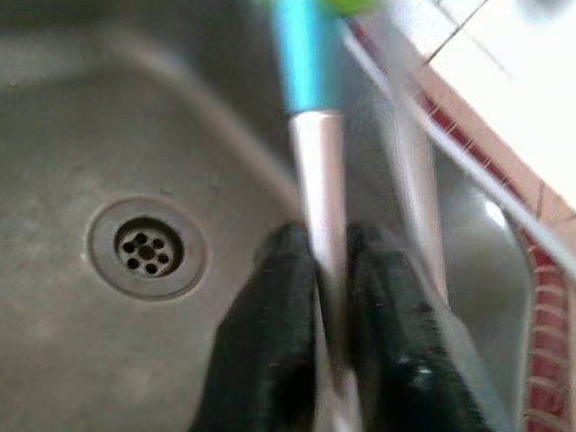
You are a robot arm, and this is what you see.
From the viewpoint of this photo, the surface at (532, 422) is 0.175 metres away.
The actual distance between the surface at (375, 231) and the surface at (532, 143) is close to 0.324 metres.
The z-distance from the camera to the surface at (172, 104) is 0.369 metres.
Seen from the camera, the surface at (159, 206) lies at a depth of 0.320 metres.
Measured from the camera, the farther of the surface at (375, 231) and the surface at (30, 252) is the surface at (30, 252).
